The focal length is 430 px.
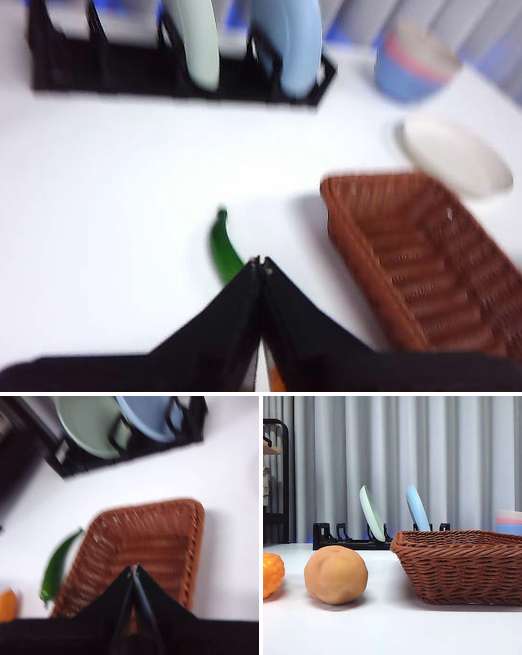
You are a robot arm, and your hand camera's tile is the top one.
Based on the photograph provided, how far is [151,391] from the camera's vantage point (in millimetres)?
52

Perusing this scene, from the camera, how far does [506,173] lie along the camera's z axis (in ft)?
2.356

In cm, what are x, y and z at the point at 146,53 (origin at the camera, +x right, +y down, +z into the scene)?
(-15.6, -19.3, 58.0)

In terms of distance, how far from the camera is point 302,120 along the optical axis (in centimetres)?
64.7

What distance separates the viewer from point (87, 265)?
36.5 cm

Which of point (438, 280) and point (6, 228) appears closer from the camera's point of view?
point (6, 228)

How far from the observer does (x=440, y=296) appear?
0.460m

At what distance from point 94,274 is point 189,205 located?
12.3 cm

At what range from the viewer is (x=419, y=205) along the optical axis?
53.1 centimetres

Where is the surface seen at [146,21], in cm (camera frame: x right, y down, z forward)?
(-18.4, -28.2, 68.5)

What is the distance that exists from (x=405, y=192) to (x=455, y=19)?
78.4 centimetres

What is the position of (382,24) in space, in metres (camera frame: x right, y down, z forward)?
(0.279, -0.393, 0.972)

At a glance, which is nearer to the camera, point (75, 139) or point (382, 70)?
point (75, 139)

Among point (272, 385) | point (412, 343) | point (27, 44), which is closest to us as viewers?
point (272, 385)

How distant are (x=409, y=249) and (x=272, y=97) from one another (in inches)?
11.43

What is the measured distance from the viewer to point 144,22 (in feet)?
2.223

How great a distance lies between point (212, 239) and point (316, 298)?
117 mm

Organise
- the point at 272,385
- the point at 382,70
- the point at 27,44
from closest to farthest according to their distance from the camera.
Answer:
the point at 272,385 < the point at 27,44 < the point at 382,70

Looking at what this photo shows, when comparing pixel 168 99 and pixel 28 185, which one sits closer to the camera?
pixel 28 185

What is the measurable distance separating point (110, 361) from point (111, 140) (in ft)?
1.467

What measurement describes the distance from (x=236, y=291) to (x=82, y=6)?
677 millimetres

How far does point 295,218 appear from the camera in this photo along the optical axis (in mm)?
492

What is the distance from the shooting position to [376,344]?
41.0cm
